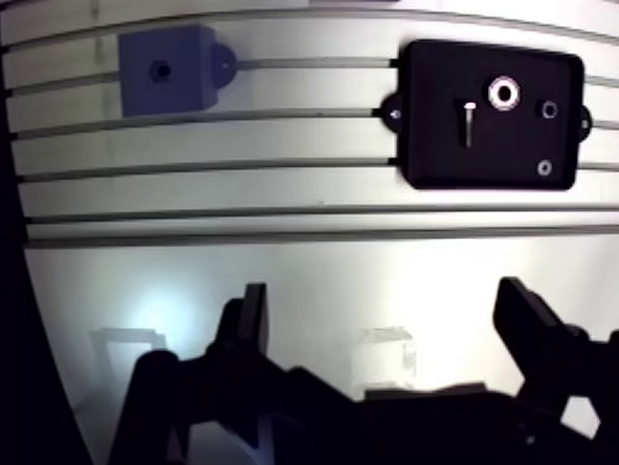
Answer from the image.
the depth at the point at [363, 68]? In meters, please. 0.442 meters.
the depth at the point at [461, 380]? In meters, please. 0.567 meters.
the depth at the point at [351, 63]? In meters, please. 0.446 meters.
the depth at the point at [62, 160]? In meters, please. 0.463 meters.
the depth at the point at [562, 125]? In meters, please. 0.458 meters.
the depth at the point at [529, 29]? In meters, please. 0.431 meters.
